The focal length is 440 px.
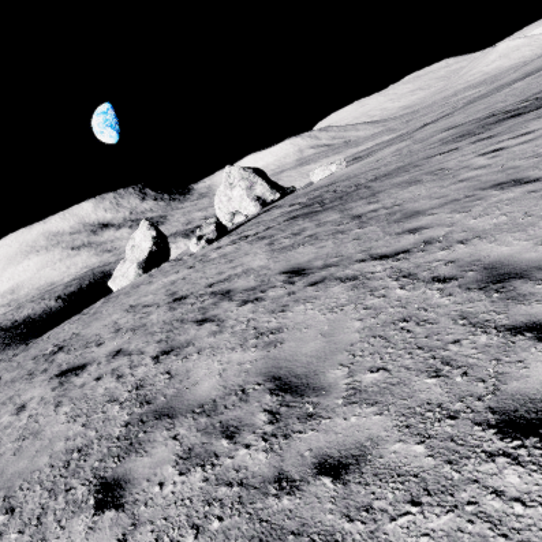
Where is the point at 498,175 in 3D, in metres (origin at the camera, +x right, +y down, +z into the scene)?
(4.49, -1.90, 8.43)

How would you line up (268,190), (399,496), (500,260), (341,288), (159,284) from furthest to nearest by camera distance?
(268,190)
(159,284)
(341,288)
(500,260)
(399,496)

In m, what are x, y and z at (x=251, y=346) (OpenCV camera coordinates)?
(-0.25, 0.99, 5.99)

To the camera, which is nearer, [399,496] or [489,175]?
[399,496]

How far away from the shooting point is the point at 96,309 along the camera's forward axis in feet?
66.5

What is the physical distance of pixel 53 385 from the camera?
9.18m

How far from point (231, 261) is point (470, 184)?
722 cm

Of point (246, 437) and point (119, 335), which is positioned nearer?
point (246, 437)

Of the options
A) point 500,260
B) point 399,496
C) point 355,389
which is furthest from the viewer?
point 500,260

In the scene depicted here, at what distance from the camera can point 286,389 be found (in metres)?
4.54

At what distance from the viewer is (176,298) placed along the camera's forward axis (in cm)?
1193

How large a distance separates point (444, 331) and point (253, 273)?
241 inches

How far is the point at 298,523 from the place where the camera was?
2962mm

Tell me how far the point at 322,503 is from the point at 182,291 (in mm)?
10034

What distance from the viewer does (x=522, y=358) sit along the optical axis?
340 centimetres

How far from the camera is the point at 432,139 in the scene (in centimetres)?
1976

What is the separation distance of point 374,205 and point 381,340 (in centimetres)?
713

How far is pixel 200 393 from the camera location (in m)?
5.39

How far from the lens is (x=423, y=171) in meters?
12.4

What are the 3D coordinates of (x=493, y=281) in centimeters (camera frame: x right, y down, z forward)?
(238, 10, 466)

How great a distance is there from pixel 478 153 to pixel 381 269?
6782mm

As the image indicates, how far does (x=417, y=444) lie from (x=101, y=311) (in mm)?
16346

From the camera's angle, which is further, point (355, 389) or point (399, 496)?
point (355, 389)
